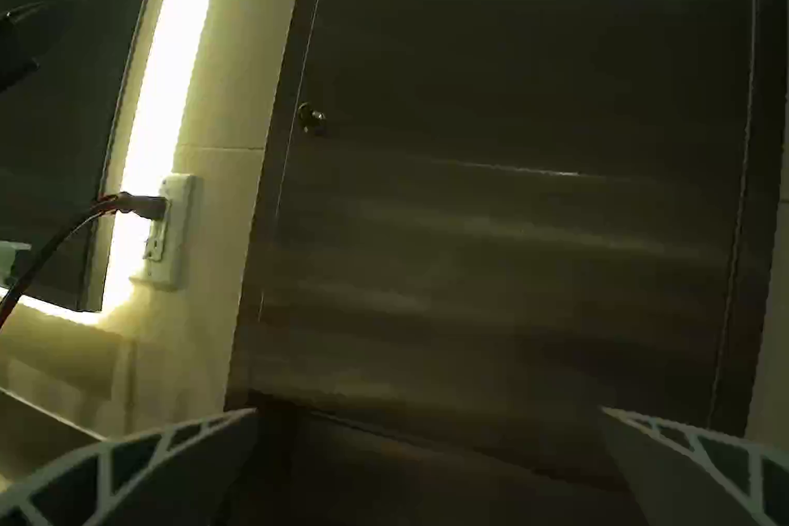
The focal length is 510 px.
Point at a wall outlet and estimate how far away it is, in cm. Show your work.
Position in the image: (159, 268)
Endpoints: (153, 285), (172, 174)
Size in pixels = √((172 - 153)² + (285 - 174)²) = 113 px
Physical size ≈ 11.6 cm
Distance = focal length × physical size / size in pixels = 510 × 11.6 / 113 = 52.4 cm
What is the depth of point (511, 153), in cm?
40.3
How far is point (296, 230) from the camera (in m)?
0.458
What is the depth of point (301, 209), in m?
0.457
